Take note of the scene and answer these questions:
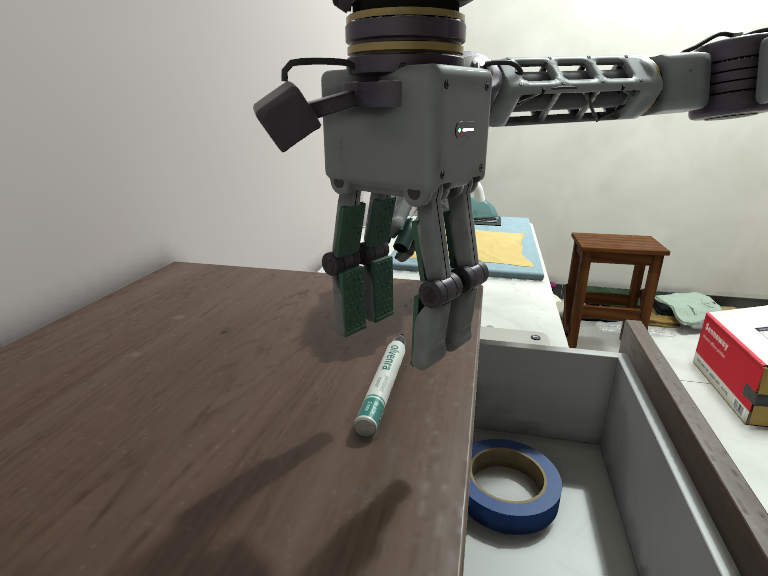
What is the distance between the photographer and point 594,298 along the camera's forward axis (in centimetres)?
240.6

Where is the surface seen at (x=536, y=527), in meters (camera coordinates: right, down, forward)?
(0.151, 0.238, 0.466)

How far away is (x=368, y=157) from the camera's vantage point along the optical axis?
254 mm

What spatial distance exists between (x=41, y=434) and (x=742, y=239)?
325.4 cm

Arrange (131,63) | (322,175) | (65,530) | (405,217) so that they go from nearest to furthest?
(65,530) → (405,217) → (131,63) → (322,175)

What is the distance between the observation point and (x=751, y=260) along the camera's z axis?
2669mm

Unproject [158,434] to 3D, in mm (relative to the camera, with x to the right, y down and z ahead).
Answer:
(-160, 104, 332)

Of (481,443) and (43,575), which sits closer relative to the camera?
(43,575)

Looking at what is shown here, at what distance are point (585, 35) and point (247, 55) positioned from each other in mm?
2248

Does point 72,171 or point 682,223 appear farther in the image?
point 682,223

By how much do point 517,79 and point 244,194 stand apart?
0.537 metres

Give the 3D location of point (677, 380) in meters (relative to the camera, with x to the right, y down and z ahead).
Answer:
(0.276, 0.087, 0.442)

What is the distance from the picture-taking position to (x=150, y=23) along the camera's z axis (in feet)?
2.019

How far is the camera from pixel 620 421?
51.4 cm

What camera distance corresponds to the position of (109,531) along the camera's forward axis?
0.257 m

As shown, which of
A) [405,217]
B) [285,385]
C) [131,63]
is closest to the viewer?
[285,385]

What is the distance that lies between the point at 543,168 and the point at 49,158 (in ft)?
8.670

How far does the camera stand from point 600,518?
0.483 metres

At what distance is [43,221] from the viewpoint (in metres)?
0.489

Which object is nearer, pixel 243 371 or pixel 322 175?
pixel 243 371

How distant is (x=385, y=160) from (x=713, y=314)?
241.7cm

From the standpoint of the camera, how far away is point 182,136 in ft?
2.286

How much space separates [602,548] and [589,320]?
242.1cm
